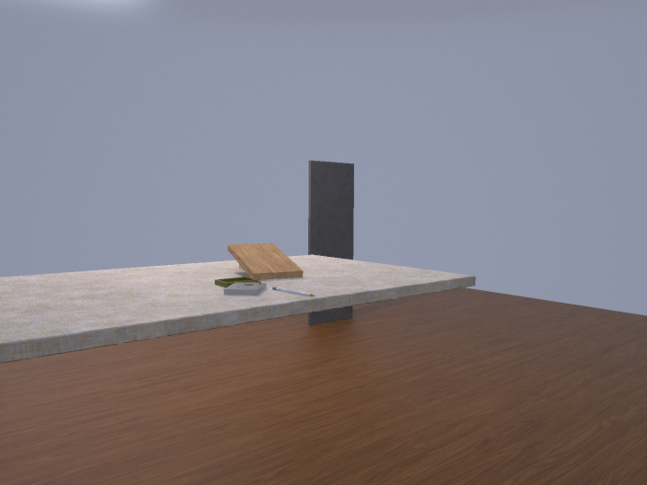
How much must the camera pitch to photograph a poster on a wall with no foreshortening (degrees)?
4
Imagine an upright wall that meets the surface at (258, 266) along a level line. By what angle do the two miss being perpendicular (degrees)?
14
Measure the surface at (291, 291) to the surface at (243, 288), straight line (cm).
10.9
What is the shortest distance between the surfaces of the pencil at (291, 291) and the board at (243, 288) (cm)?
2.0
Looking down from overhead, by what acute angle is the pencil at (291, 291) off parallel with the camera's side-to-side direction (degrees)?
44
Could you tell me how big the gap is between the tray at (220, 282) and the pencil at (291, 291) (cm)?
8.8
